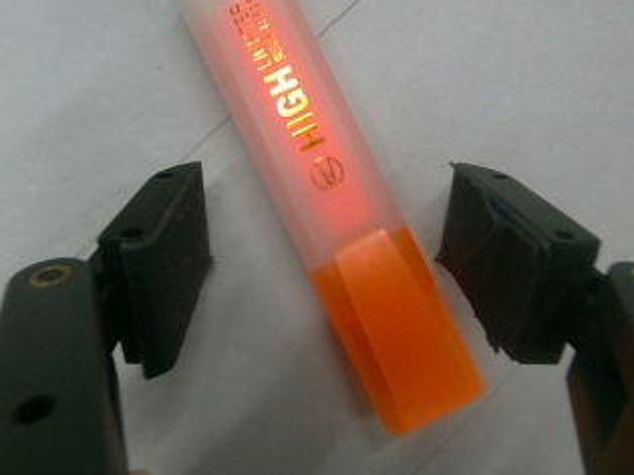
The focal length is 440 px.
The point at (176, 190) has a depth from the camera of 82 millimeters.
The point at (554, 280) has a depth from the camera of 71 millimeters.
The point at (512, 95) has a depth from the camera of 111 millimeters.
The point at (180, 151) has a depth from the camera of 106 millimeters.
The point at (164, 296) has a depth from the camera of 73 millimeters.
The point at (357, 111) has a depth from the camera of 109 millimeters.
